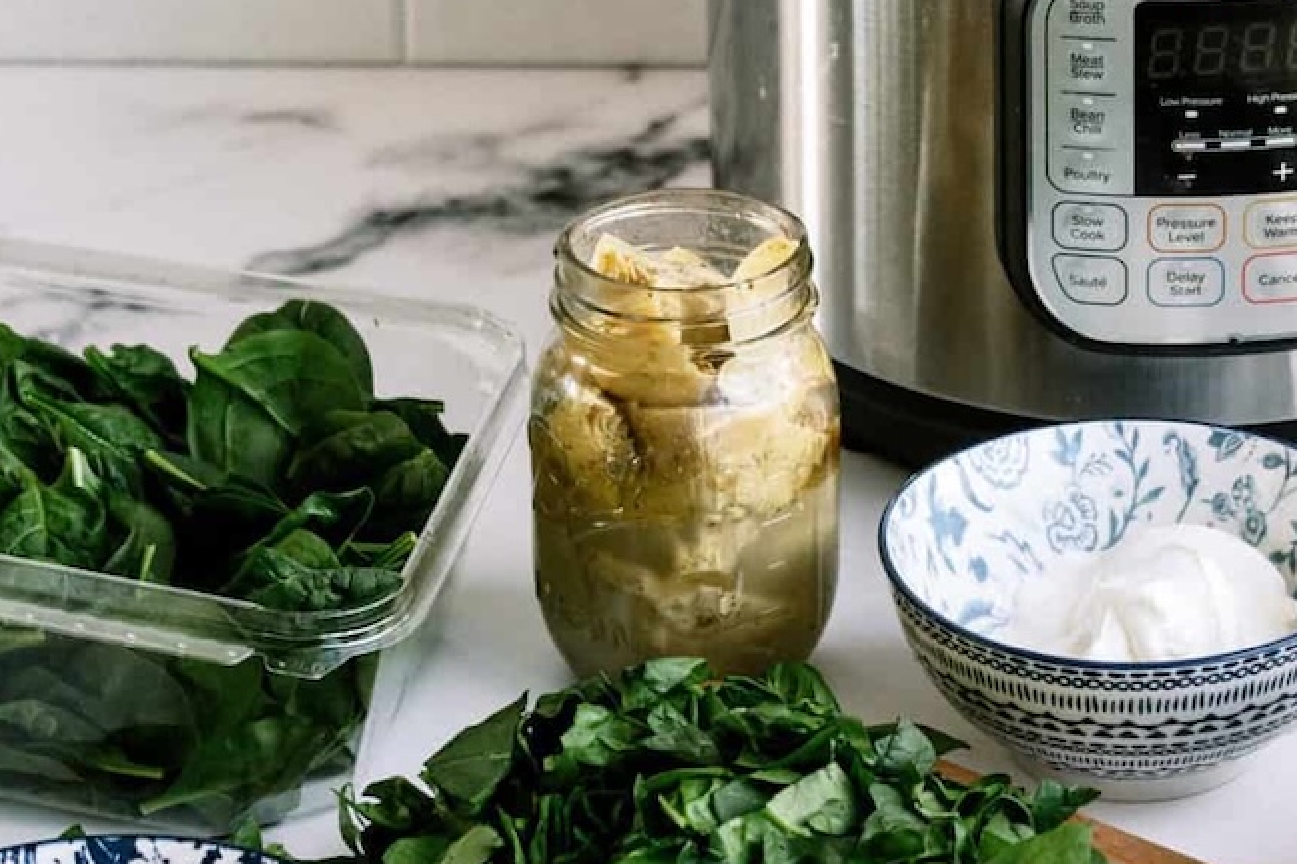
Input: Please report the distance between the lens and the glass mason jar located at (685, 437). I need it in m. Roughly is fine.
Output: 1.5
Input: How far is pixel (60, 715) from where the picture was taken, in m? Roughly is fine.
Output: 1.5
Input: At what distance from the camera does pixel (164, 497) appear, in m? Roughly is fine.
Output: 1.5
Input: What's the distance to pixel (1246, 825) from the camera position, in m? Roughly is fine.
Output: 1.5
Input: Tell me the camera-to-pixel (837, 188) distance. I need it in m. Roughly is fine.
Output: 1.7
